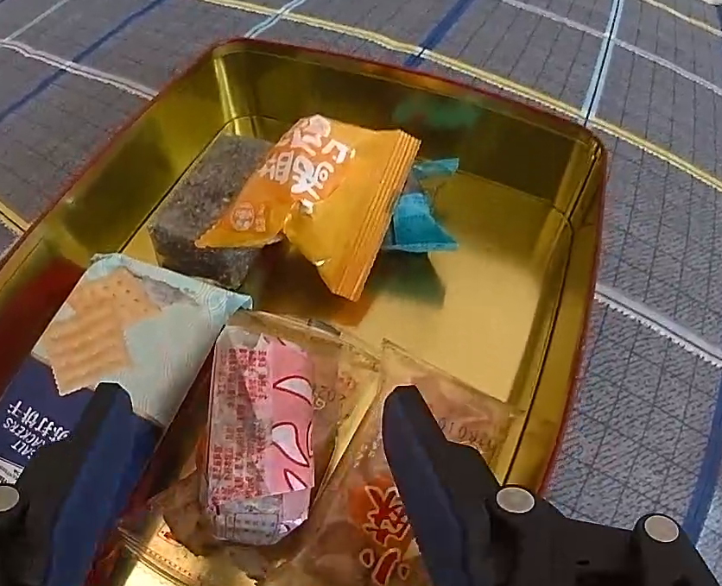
[request] Give the 3D distance separating the dark sesame block at (210,208) and the gold tin at (236,87).
[reply] Approx. 79 millimetres
[request] Work out how far the orange packet at (322,199) is from the camera's viewpoint.
[reply] Approx. 171 millimetres
[request] how much further is the gold tin at (236,87) than the dark sesame block at (210,208) from the cam
[reply] Approx. 43 millimetres
[request] How far into the scene is the pink packet at (262,432), counting from the camera?
[reply] Approx. 121 millimetres
[request] closer to camera: the spot at pixel (510,193) or the blue soda cracker pack at (98,363)?
[reply] The blue soda cracker pack at (98,363)
[request] Looking at this photo, what's the depth of the spot at pixel (688,421)?
[reply] Approx. 179 millimetres
